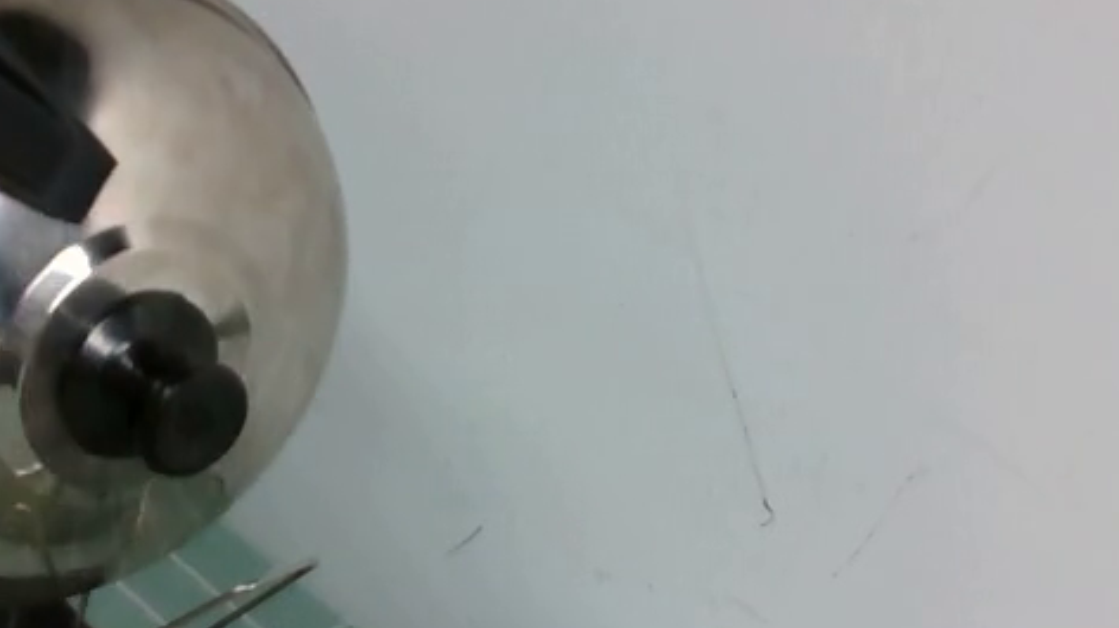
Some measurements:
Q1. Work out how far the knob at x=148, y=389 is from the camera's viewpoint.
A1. The depth is 43.4 cm.

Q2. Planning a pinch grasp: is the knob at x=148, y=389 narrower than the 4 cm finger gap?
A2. no

